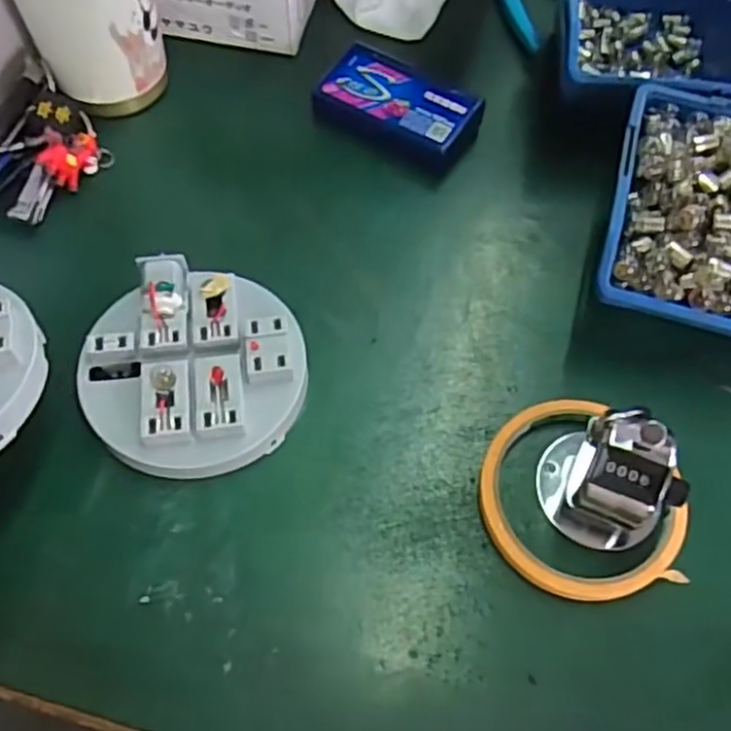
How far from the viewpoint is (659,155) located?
1.129ft

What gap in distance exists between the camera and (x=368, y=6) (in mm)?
462

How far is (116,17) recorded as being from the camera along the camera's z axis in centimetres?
37.6

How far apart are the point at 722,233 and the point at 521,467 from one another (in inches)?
5.50

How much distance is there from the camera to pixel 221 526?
31.1 cm

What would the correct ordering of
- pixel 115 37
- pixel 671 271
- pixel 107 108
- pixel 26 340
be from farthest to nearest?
pixel 107 108 > pixel 115 37 > pixel 671 271 > pixel 26 340

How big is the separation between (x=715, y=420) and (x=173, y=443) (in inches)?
10.14

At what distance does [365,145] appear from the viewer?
424mm

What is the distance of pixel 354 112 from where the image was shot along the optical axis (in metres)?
0.415

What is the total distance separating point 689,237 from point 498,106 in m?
0.178

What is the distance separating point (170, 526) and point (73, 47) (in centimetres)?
26.9

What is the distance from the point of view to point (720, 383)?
1.160 feet

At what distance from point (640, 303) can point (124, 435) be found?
9.46 inches

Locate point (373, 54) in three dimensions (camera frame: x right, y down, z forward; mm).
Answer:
(5, -188, 429)

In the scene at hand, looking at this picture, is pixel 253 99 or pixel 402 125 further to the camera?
pixel 253 99

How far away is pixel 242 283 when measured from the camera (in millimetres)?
348

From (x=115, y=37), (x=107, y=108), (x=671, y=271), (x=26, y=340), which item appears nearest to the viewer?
(x=26, y=340)

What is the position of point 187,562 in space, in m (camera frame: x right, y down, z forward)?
(-0.077, 0.084, 0.304)

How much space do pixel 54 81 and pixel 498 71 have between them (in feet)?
0.896

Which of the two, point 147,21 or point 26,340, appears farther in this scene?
point 147,21

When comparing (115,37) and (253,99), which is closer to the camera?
(115,37)

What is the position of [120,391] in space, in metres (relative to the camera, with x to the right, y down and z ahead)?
(-0.113, 0.012, 0.326)

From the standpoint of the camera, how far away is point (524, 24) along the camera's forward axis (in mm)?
470
